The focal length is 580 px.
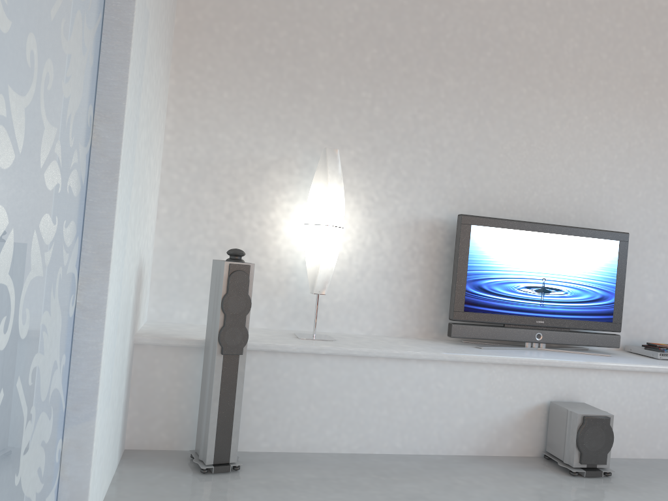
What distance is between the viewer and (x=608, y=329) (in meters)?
4.31

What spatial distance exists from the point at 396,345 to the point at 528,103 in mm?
2156

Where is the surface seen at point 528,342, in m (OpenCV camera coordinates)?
(1.40, 0.66, 4.17)

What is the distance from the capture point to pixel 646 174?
4651 mm

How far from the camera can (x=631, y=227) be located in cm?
463

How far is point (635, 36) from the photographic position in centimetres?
462

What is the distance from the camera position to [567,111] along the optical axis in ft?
14.8

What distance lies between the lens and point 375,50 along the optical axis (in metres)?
4.17

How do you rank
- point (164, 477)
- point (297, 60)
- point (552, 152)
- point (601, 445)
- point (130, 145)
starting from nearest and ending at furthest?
point (130, 145), point (164, 477), point (601, 445), point (297, 60), point (552, 152)

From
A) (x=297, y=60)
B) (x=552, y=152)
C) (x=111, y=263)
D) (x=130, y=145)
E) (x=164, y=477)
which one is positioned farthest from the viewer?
(x=552, y=152)

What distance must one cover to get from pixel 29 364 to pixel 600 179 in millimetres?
4275

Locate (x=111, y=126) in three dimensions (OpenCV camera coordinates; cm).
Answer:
(-82, -46, 212)

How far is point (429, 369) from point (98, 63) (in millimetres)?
2555

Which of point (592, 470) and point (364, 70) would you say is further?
point (364, 70)

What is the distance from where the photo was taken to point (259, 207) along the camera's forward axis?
4.01 metres

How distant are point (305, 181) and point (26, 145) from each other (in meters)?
2.73

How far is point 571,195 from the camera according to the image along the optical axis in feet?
14.8

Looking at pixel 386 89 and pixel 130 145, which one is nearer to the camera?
pixel 130 145

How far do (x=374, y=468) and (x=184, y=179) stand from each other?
2205 millimetres

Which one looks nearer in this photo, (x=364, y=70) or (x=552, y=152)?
(x=364, y=70)

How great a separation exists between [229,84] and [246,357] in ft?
6.10

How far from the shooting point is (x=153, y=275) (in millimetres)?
3860

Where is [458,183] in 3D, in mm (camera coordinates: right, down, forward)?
(931, -499, 4313)
